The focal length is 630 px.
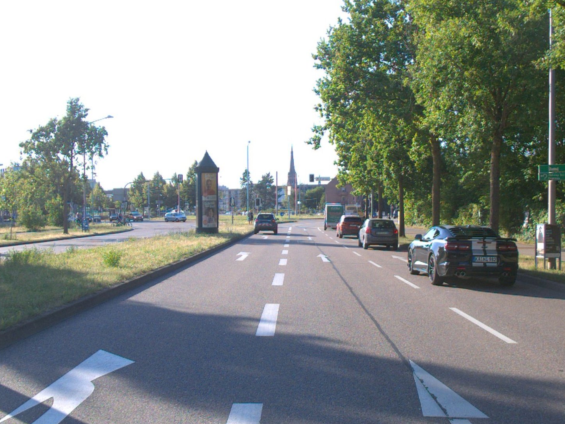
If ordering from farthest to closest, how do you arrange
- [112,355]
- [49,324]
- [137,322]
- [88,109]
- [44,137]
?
[88,109] > [44,137] > [137,322] > [49,324] > [112,355]

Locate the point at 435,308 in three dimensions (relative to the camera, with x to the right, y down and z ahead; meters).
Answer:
(2.58, 1.55, 10.65)

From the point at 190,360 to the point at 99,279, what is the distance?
223 inches

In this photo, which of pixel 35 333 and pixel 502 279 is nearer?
pixel 35 333

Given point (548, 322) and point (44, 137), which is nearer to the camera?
point (548, 322)

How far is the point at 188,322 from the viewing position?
30.0 feet

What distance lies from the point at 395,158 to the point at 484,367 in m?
35.0

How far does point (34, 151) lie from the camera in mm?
49239

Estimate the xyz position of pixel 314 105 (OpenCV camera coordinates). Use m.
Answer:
(1.55, -4.95, 30.88)

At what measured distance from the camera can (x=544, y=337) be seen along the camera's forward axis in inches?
326

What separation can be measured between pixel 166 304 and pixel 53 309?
224 cm

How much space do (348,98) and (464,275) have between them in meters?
22.6

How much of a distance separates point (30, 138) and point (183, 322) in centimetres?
4496

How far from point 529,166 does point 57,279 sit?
27838mm

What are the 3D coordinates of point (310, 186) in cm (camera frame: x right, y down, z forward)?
(343, -302, 7730)

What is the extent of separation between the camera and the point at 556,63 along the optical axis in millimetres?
11197

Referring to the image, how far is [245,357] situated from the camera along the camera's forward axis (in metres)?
6.92

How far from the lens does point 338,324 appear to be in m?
9.04

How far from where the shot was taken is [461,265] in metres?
13.3

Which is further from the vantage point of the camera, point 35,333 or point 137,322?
point 137,322

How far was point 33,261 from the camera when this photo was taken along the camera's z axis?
16620 millimetres

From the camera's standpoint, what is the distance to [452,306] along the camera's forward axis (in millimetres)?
10964

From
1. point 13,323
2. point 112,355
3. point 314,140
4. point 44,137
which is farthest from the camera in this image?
point 44,137
